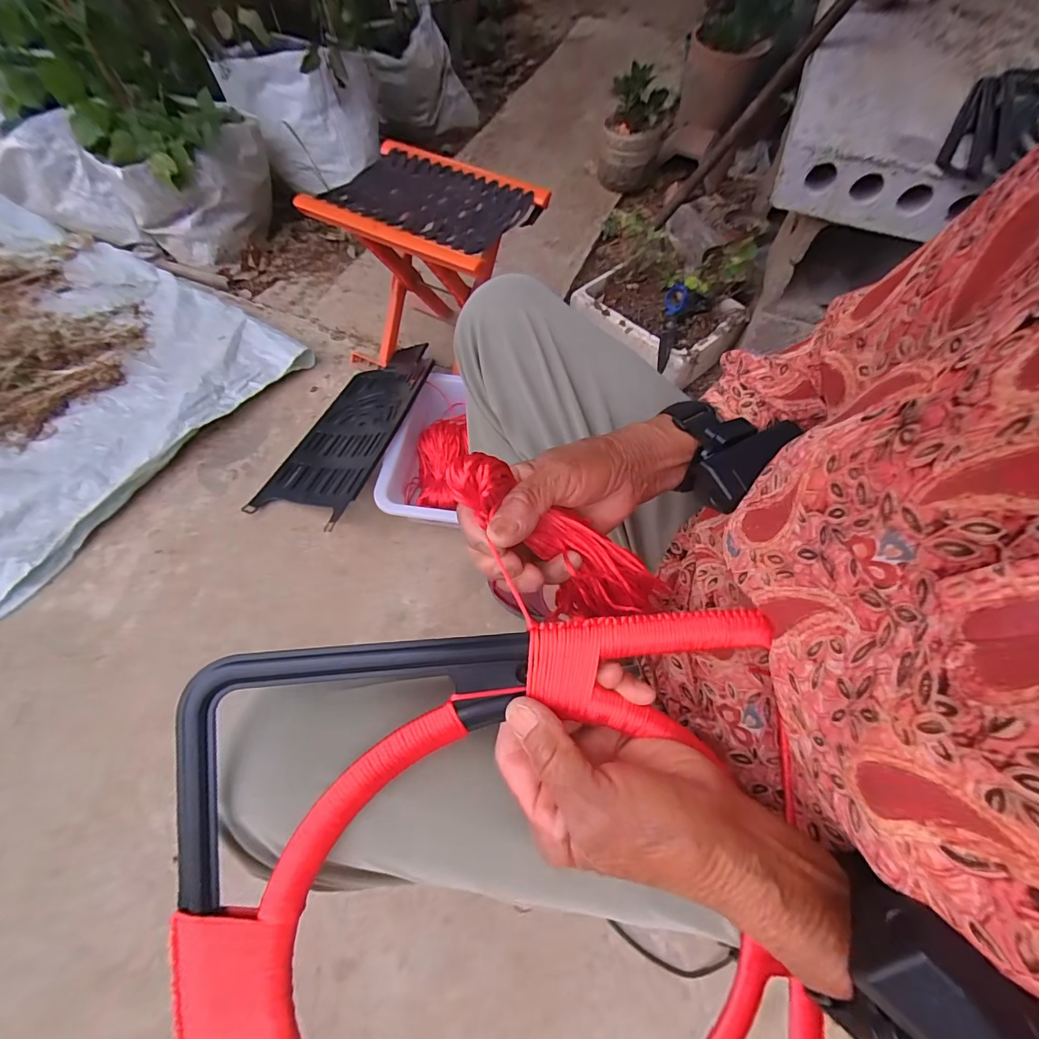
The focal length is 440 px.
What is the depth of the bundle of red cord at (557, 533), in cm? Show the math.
Opposite edges: (450, 463), (659, 612)
Real span ≈ 16.1 cm
Span in the image = sqrt((659 - 450)^2 + (612 - 463)^2) = 257 px
Distance = focal length * real span / span in the image = 440 * 16.1 / 257 = 27.6 cm
